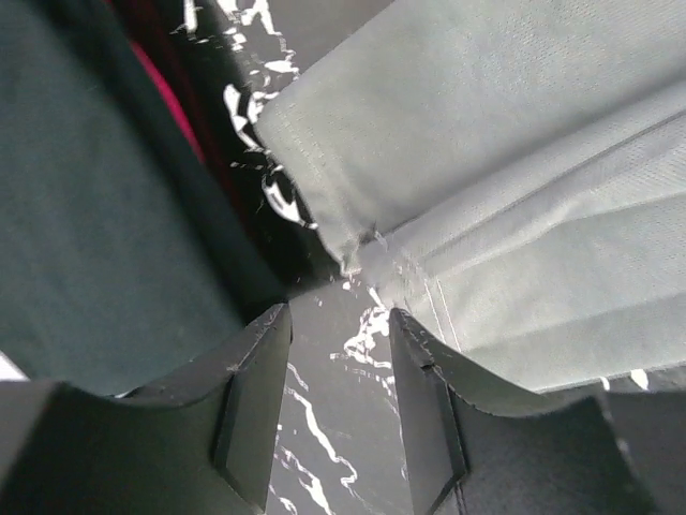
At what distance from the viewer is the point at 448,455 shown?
71 millimetres

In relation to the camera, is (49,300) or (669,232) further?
(49,300)

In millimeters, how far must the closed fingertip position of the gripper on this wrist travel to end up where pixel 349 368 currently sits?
123

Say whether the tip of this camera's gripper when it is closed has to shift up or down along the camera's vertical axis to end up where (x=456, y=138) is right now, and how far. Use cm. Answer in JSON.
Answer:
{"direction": "up", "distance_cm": 7.4}

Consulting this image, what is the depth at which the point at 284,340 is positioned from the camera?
138mm

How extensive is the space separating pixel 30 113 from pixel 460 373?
0.232m

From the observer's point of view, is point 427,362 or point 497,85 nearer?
point 427,362

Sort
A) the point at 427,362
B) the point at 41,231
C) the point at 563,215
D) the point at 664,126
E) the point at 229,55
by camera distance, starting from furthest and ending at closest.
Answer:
the point at 41,231, the point at 229,55, the point at 563,215, the point at 664,126, the point at 427,362

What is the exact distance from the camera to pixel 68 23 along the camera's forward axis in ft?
0.593

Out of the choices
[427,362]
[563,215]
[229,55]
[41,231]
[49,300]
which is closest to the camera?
[427,362]

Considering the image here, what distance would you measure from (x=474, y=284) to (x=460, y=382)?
0.138 meters

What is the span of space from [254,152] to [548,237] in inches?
6.05

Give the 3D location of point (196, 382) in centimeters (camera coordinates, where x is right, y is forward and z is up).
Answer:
(-2.7, 7.7, -2.2)

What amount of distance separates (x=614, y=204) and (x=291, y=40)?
162 millimetres

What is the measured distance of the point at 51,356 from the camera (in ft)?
0.961

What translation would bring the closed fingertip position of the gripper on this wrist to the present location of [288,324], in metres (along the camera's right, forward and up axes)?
(-0.018, 0.003, -0.004)

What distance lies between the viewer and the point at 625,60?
155mm

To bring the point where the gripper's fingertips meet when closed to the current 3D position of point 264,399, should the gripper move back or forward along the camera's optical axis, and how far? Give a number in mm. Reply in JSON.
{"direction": "back", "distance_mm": 44}

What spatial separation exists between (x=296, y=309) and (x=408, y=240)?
3.43 inches

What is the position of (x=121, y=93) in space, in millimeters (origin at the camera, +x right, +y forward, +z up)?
(-100, 186, 75)

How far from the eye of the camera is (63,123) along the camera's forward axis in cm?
19.5

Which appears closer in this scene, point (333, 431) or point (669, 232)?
point (669, 232)

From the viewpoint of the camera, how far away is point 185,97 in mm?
227

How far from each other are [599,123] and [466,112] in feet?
0.172

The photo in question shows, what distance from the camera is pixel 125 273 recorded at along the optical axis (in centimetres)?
21.2

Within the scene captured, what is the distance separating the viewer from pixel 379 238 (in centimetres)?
21.9

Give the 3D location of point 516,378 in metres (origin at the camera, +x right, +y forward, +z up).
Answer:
(0.092, 0.224, -0.063)
